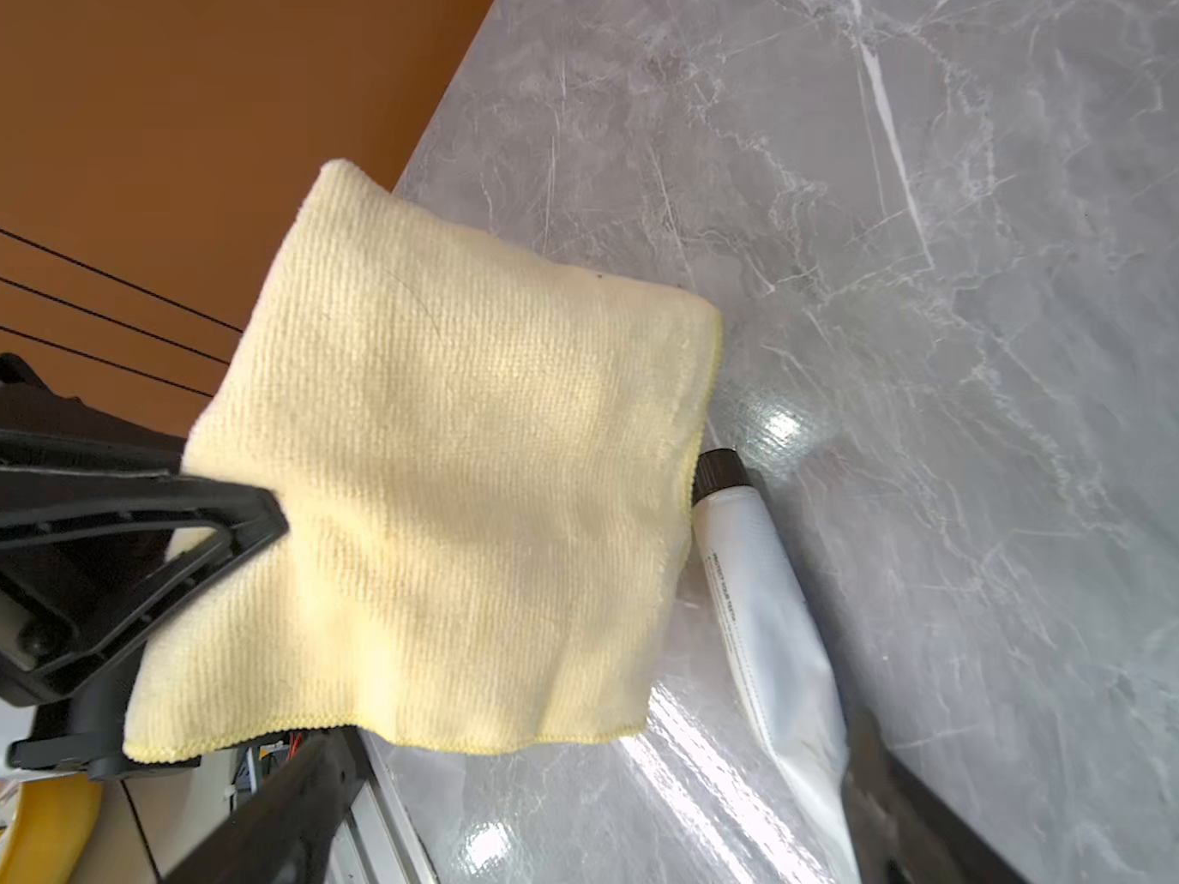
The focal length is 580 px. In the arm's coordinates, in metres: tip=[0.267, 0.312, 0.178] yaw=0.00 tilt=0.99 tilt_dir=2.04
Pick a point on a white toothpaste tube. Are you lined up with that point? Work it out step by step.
White toothpaste tube: at (766, 596)
Where the gripper would land, going straight down: (837, 720)
Gap right in the picture ≈ -0.019 m
Gap up in the picture ≈ 0.043 m
Picture right, in the arm's axes = (cos(yaw), sin(yaw)) = (cos(0.00), sin(0.00)) = (1.000, 0.000)
Picture up, in the arm's axes = (-sin(yaw), cos(yaw)) = (0.000, 1.000)
Move = gap right × picture right + gap up × picture up = -0.019 × (1.000, 0.000) + 0.043 × (0.000, 1.000) = (-0.019, 0.043) m
New position = tip + move = (0.267, 0.312) + (-0.019, 0.043) = (0.248, 0.355) m
Length of the move = √((-0.019)² + 0.043²) = 0.047 m
Lined up (within 0.02 m)? 0.047 ≥ 0.02, so no
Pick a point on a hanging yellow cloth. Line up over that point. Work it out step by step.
Hanging yellow cloth: at (464, 471)
Where the gripper would land, going straight down: (837, 720)
Gap right in the picture ≈ -0.066 m
Gap up in the picture ≈ 0.067 m
Picture right, in the arm's axes = (cos(yaw), sin(yaw)) = (cos(0.00), sin(0.00)) = (1.000, 0.000)
Picture up, in the arm's axes = (-sin(yaw), cos(yaw)) = (0.000, 1.000)
Move = gap right × picture right + gap up × picture up = -0.066 × (1.000, 0.000) + 0.067 × (0.000, 1.000) = (-0.066, 0.067) m
New position = tip + move = (0.267, 0.312) + (-0.066, 0.067) = (0.201, 0.379) m
Length of the move = √((-0.066)² + 0.067²) = 0.094 m
Lined up before the move (within 0.02 m)? 0.094 ≥ 0.02, so no
